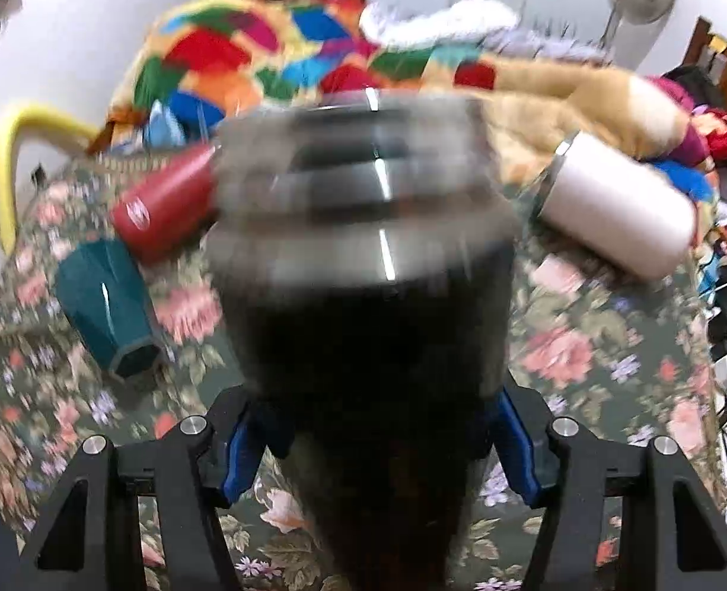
Distance from the spot at (428, 98) to the black flask at (375, 331) (cm)? Answer in a sentence. -> The estimated distance from the spot at (428, 98) to the black flask at (375, 331) is 4.3 cm.
Work out how far the spot at (469, 15) is from the camera's viewpoint. (Unit: cm) Answer in a sentence. -> The camera sees the spot at (469, 15) at a depth of 69.2 cm.
Looking at this photo, what's the depth of the spot at (395, 400) (cm)? Answer in a sentence. -> The spot at (395, 400) has a depth from the camera of 6.7 cm.
Tell me the distance from the camera to the black flask at (375, 331). (Unit: cm) Answer in a sentence. -> Along the camera's viewing axis, the black flask at (375, 331) is 5.9 cm out.
